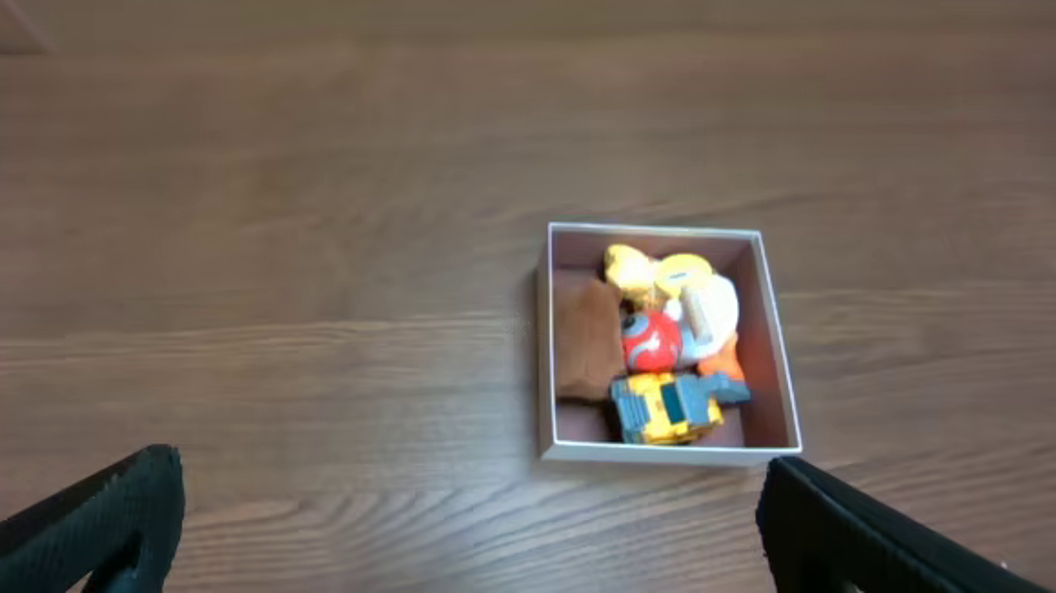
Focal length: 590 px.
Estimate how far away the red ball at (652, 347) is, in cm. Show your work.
True size ≈ 5.1 cm
Opposite edges: (652, 311), (652, 371)
Size in the image = 371 - 311 = 60 px
Distance = focal length × true size / size in the image = 590 × 5.1 / 60 = 50.1 cm
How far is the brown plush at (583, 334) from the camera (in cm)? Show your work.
True size ≈ 5.5 cm
Opposite edges: (556, 335), (620, 333)
Size in the image = √((620 - 556)² + (335 - 333)²) = 64 px
Distance = focal length × true size / size in the image = 590 × 5.5 / 64 = 50.7 cm
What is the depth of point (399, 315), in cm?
57.8
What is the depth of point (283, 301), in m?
0.580
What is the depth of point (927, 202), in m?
0.653
